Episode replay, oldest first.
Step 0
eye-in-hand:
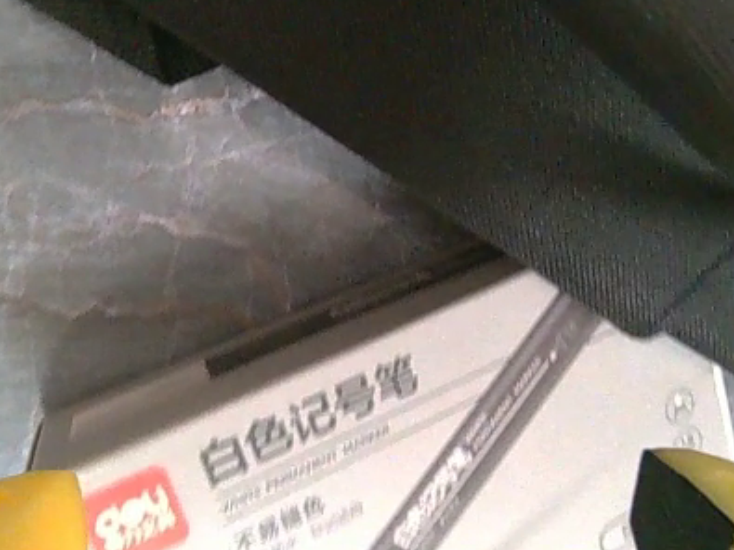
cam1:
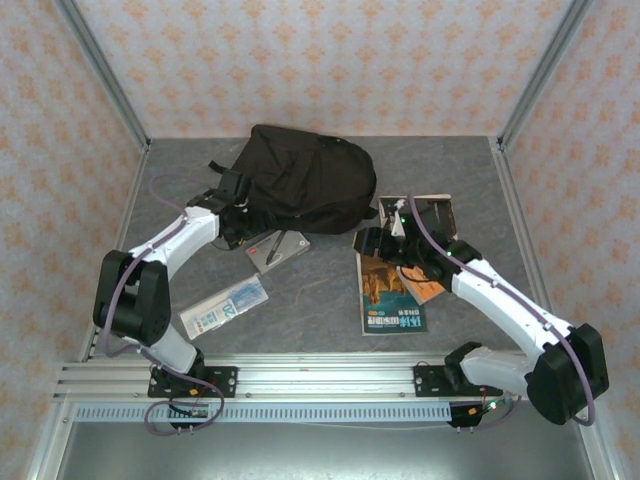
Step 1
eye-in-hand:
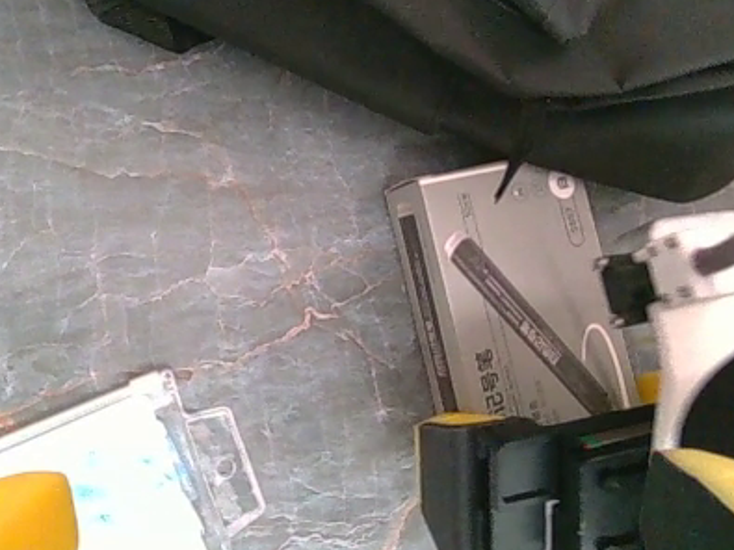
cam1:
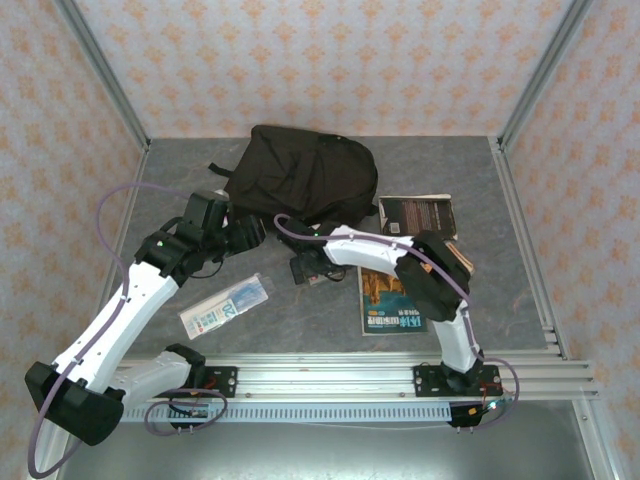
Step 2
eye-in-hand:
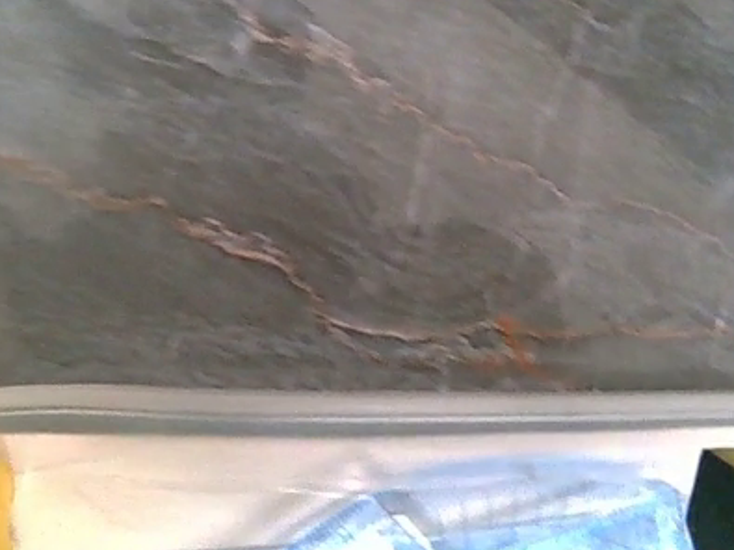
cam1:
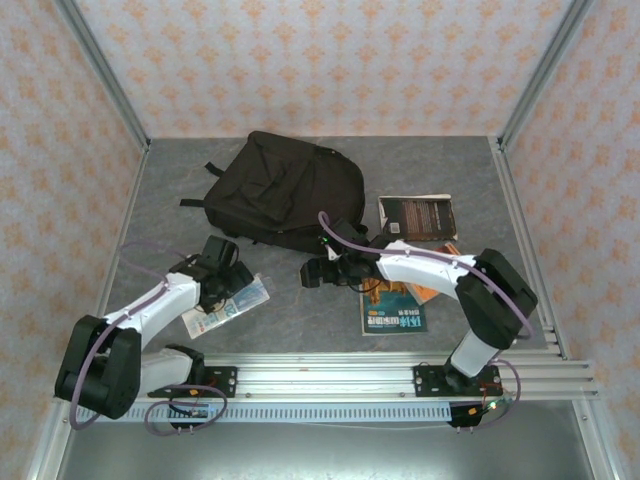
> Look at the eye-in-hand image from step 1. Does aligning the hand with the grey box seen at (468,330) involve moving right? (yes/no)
Yes
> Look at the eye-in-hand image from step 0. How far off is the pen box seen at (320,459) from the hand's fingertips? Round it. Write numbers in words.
Five centimetres
